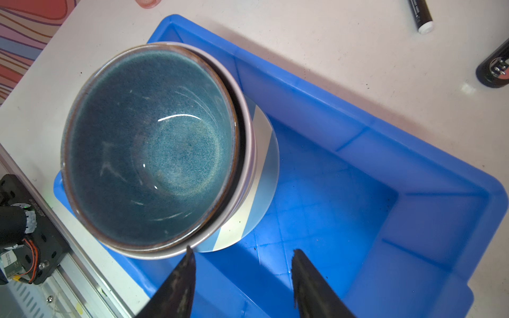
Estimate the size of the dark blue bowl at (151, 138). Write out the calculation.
Physical size ≈ 13.9 cm
Opposite edges: (147, 44), (153, 249)
Size in pixels = sqrt((153 - 147)^2 + (249 - 44)^2) = 205 px
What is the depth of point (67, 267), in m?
0.292
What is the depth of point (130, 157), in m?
0.180
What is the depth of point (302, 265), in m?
0.083
